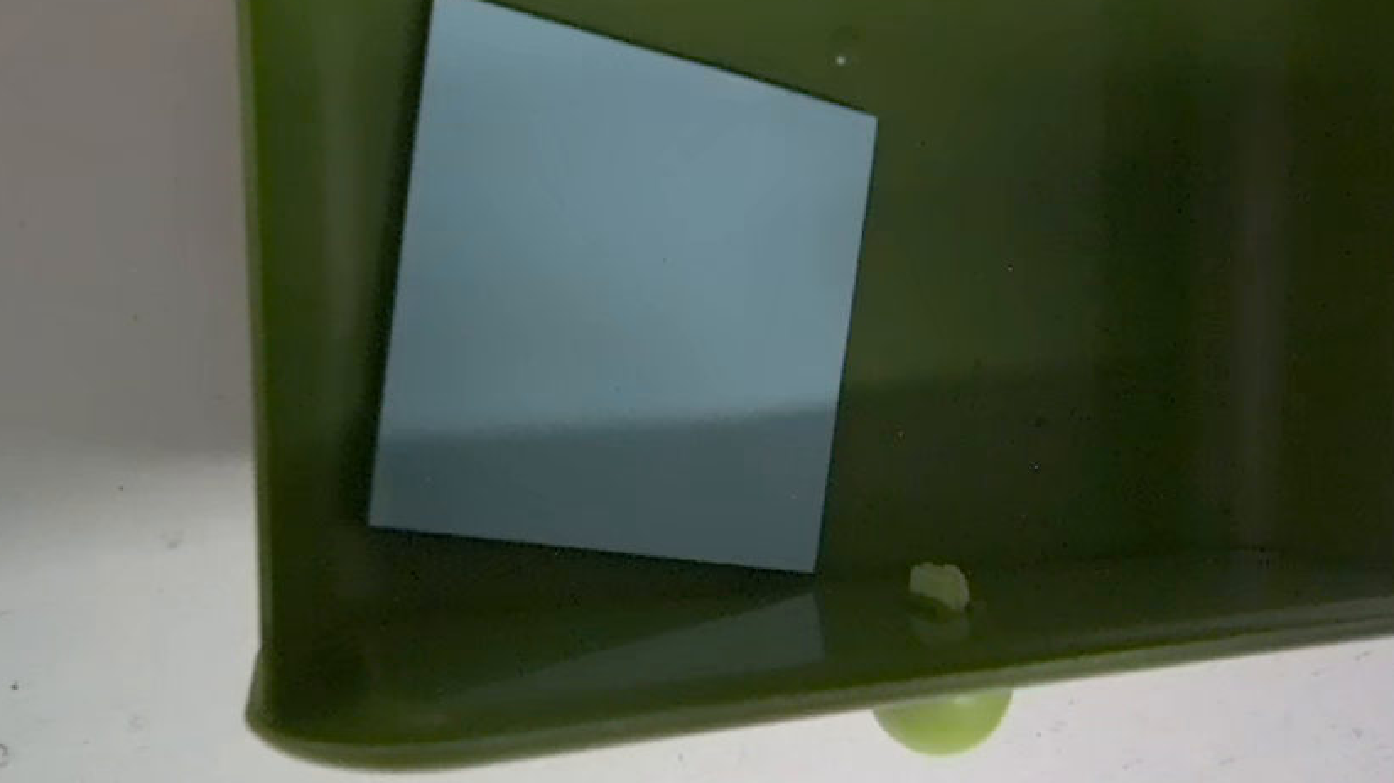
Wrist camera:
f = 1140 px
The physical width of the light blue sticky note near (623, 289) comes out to 0.076 metres.
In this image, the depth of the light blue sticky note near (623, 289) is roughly 0.184 metres.
